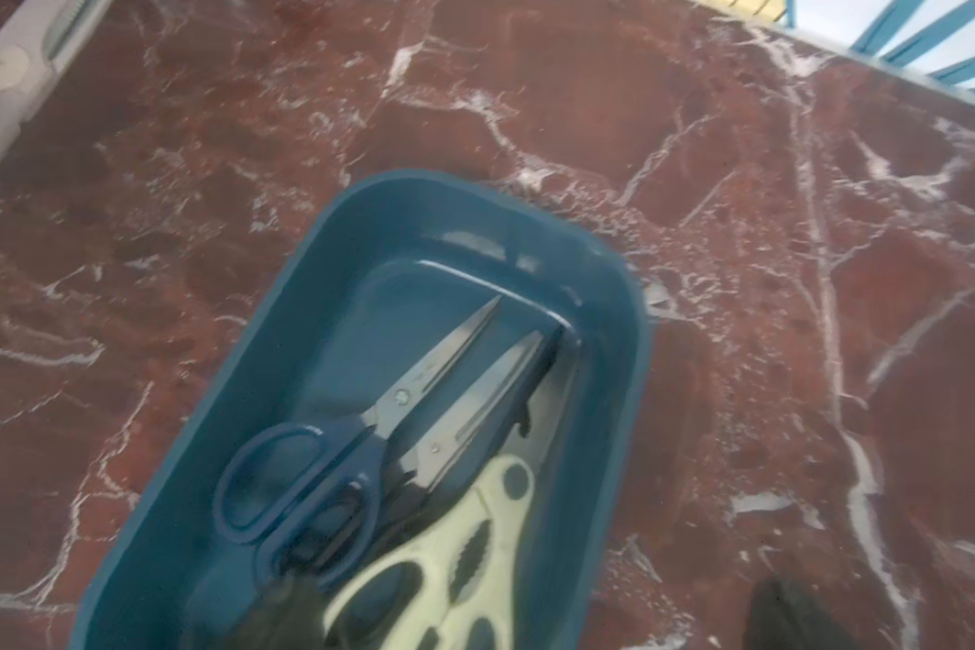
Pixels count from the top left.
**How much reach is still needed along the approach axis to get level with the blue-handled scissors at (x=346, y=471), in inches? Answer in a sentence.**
The axial distance from the jaws to the blue-handled scissors at (x=346, y=471) is 5.6 inches.

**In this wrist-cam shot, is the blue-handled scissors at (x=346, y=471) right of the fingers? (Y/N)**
N

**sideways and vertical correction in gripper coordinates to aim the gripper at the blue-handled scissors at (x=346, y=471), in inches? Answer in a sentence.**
Aligning the claw with the blue-handled scissors at (x=346, y=471) in the gripper's own frame takes 3.3 inches left and 4.5 inches down.

